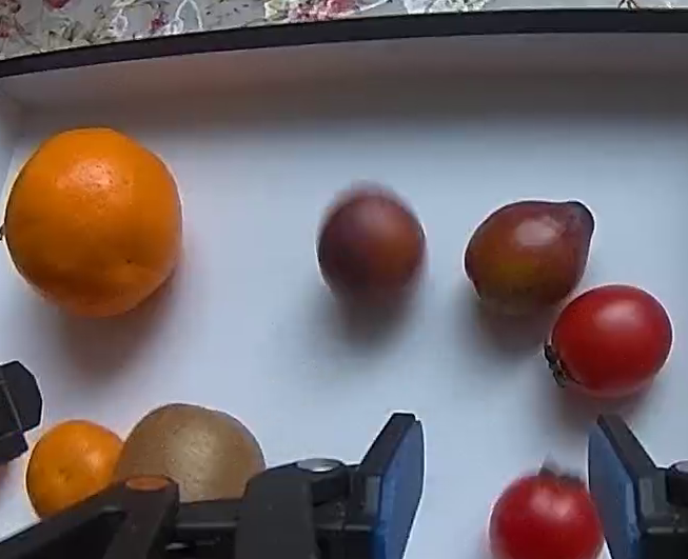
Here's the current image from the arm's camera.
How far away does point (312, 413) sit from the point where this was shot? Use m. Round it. 0.26 metres or so.
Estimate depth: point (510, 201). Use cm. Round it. It's roughly 26 centimetres from the lens.
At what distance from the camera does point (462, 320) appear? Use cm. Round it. I'd estimate 25 centimetres.
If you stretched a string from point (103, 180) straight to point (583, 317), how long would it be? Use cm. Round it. I get 16 centimetres.
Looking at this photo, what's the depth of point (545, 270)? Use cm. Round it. Roughly 22 centimetres from the viewpoint.
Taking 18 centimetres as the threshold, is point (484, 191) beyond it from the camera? Yes.
